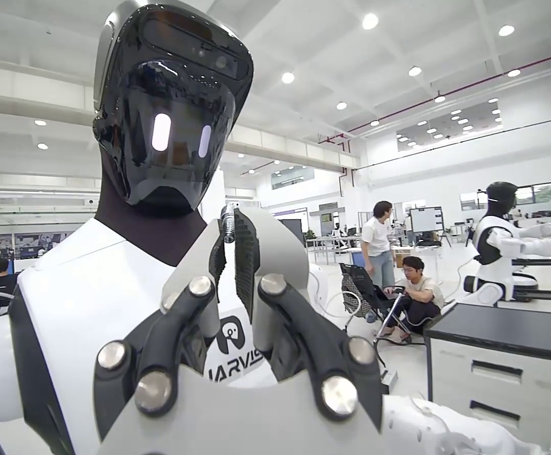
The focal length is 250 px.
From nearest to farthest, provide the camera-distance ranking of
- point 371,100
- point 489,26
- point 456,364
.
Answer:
point 456,364, point 489,26, point 371,100

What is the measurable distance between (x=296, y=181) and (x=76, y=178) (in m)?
5.396

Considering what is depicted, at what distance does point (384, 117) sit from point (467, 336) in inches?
282.73

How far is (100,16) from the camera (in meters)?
3.012

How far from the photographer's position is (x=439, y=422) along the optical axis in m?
0.380

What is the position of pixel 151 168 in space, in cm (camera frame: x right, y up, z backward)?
(-14.0, 6.4, -25.7)

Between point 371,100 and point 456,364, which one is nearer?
point 456,364

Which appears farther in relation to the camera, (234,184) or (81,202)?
(234,184)

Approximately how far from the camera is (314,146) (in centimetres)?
718.1

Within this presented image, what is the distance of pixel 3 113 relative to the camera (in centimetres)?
309.1

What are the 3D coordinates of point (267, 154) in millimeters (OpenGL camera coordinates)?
(-303, 1853, -6278)

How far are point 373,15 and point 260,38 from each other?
183.2cm

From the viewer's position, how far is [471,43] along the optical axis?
454.7 centimetres

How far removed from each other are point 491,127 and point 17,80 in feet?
30.131

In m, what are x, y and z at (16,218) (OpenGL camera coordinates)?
(-5.094, 0.173, -4.158)

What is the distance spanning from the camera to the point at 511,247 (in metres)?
1.404

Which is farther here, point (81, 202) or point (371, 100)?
point (371, 100)

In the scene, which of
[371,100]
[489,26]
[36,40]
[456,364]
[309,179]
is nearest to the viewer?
[456,364]

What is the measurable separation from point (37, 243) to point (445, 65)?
8898 millimetres

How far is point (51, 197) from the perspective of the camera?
4594mm

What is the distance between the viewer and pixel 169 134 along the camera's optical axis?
24.8 cm

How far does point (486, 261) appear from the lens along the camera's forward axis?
1.706 metres

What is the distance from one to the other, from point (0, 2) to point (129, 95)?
486.2cm
